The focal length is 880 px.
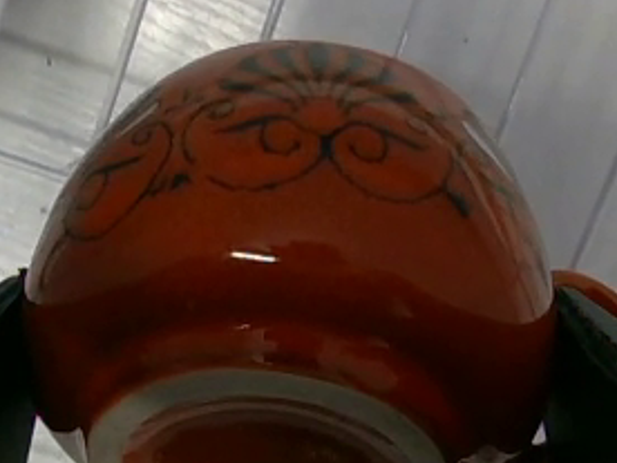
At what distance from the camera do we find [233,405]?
0.356 ft

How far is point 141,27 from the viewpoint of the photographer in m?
0.22

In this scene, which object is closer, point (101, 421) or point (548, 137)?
point (101, 421)

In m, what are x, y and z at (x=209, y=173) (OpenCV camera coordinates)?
(-0.012, -0.007, 0.109)

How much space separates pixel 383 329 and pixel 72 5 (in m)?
0.15

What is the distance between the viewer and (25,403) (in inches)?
5.26

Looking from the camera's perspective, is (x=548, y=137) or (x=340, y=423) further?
(x=548, y=137)

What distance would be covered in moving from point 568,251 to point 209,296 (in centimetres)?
15.6

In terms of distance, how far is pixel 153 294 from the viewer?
105 mm

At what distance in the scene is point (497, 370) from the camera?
4.37 inches

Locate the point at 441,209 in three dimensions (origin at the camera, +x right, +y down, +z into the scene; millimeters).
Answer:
(17, -3, 109)

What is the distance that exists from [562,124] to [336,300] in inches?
5.73

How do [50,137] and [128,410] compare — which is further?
[50,137]

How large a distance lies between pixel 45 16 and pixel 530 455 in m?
0.16

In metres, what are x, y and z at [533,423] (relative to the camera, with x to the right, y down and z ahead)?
(0.032, 0.027, 0.123)

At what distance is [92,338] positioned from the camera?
0.363 ft

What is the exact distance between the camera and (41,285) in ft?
0.39

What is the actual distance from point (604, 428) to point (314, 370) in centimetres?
4.0

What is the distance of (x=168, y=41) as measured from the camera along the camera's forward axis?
22.4cm

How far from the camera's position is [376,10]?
222 millimetres
